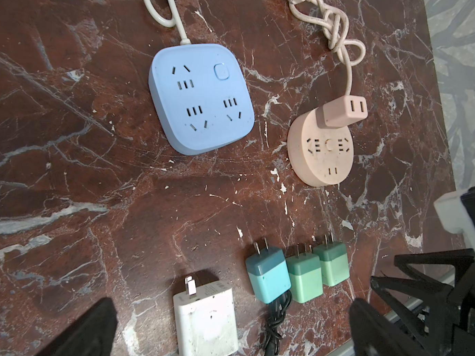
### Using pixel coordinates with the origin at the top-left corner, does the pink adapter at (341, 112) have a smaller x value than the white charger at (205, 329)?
no

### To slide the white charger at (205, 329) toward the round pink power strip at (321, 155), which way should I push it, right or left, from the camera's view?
right

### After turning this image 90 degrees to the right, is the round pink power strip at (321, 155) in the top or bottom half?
bottom

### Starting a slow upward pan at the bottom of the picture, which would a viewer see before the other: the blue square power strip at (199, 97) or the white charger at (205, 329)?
the white charger

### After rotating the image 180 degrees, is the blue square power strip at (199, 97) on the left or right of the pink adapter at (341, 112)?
right

